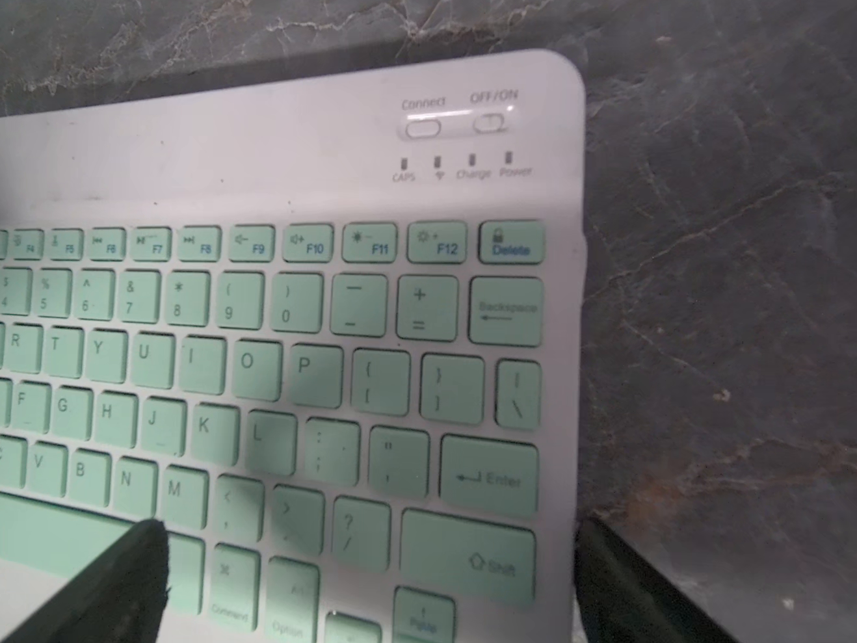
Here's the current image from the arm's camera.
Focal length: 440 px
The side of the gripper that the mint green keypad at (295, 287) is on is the left.
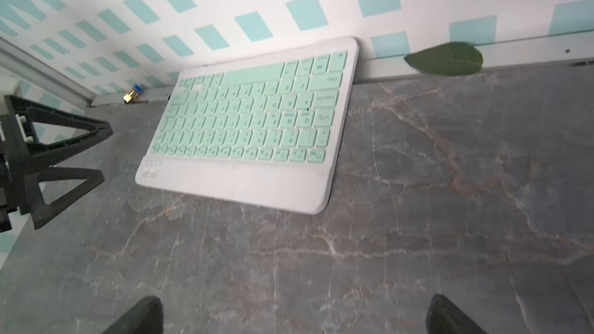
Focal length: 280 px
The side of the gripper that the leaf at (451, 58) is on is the right.
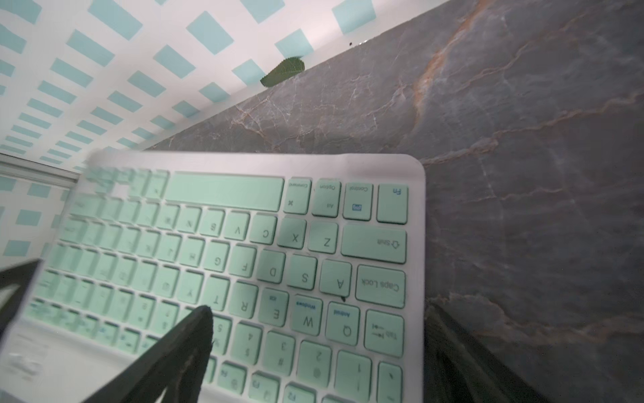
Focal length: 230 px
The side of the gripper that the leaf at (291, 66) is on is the left.
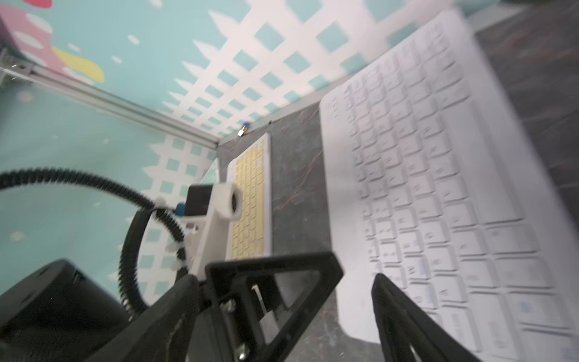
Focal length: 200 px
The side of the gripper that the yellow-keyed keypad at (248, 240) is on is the left.
